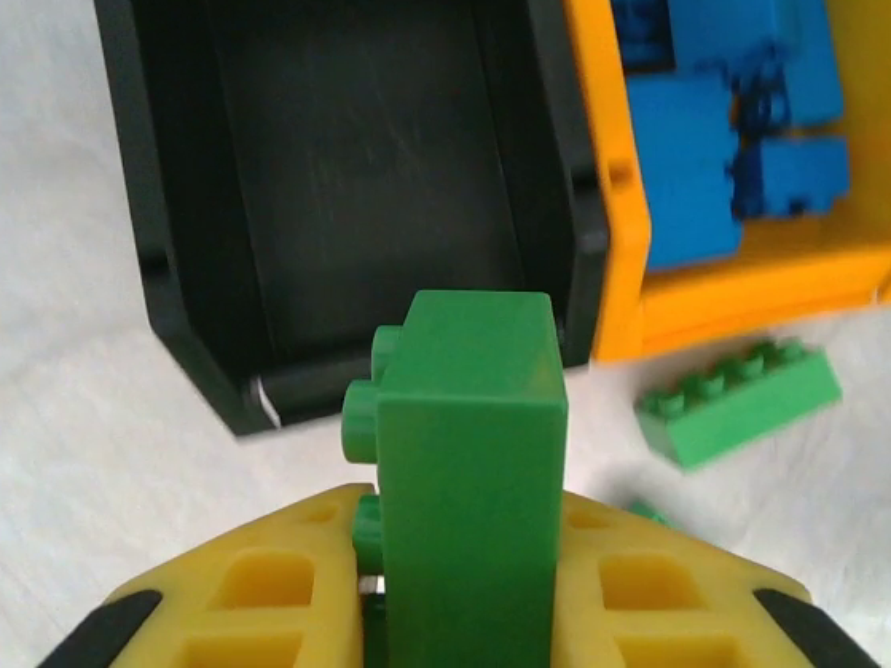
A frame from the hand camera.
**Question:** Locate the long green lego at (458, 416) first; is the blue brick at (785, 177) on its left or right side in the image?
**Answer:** right

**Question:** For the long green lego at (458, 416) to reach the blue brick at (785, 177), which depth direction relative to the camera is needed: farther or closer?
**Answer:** farther

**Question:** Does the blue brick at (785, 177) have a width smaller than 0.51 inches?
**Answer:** no

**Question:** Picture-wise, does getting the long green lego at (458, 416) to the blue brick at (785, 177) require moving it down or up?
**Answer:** up

